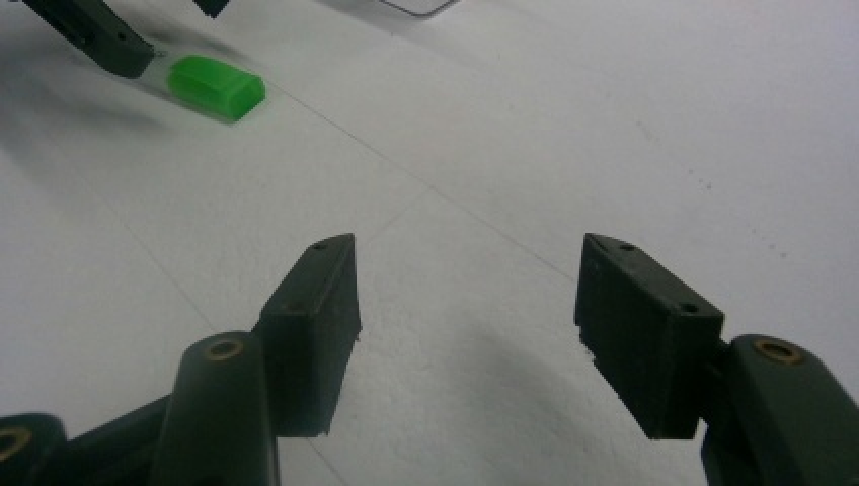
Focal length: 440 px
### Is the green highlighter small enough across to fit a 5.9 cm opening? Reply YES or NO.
YES

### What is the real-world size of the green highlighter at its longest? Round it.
4 cm

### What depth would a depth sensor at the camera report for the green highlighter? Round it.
20 cm

